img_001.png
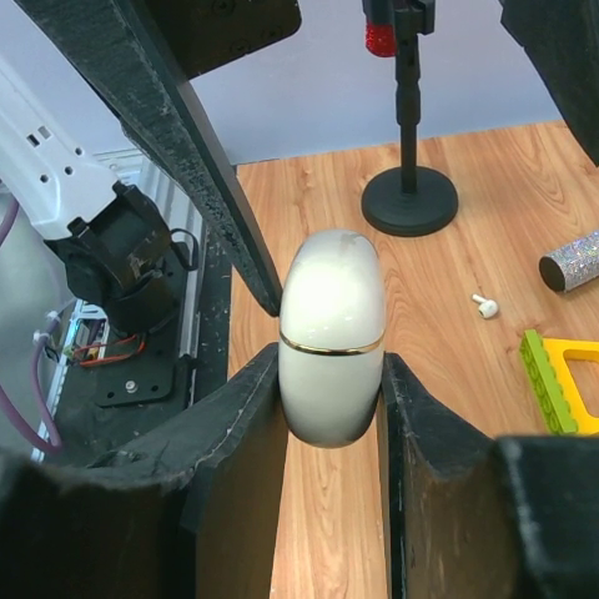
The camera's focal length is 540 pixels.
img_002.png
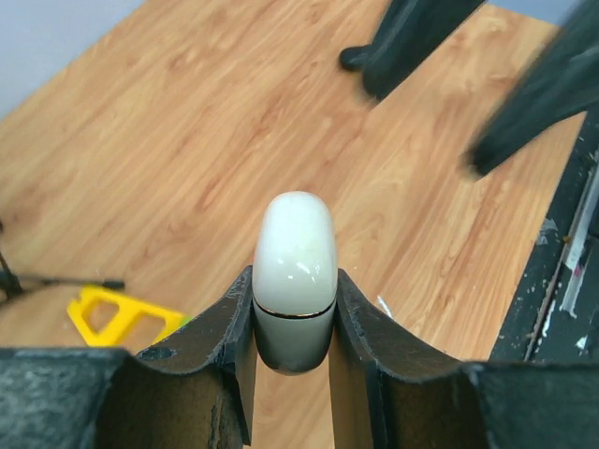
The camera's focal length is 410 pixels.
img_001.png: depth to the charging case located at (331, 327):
102 millimetres
